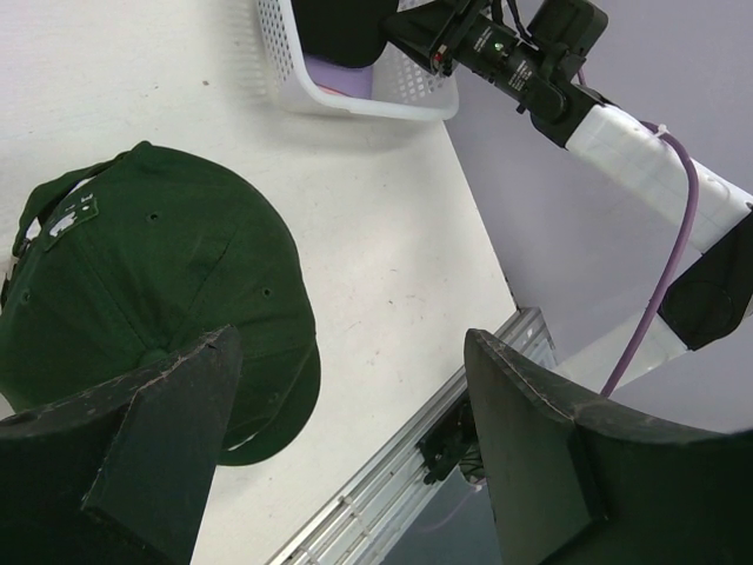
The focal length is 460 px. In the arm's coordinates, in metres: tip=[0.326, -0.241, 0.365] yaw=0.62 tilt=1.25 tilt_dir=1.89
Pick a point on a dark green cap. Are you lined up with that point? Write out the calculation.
Dark green cap: at (153, 253)
Spot straight below the gripper: (103, 378)
Error right in the picture ≈ -0.034 m (as if seen from straight overhead; perspective puts the point's pixel right of the landing spot)
Error up in the picture ≈ 0.049 m
Picture right, in the arm's axes = (cos(yaw), sin(yaw)) = (cos(0.62), sin(0.62)) = (0.814, 0.581)
Picture up, in the arm's axes = (-sin(yaw), cos(yaw)) = (-0.581, 0.814)
Move = error right × picture right + error up × picture up = -0.034 × (0.814, 0.581) + 0.049 × (-0.581, 0.814) = (-0.056, 0.020) m
Goal = tip + move = (0.326, -0.241) + (-0.056, 0.020) = (0.270, -0.221) m
Distance to move = √((-0.056)² + 0.020²) = 0.059 m
Lined up (within 0.02 m)? 0.059 ≥ 0.02, so no
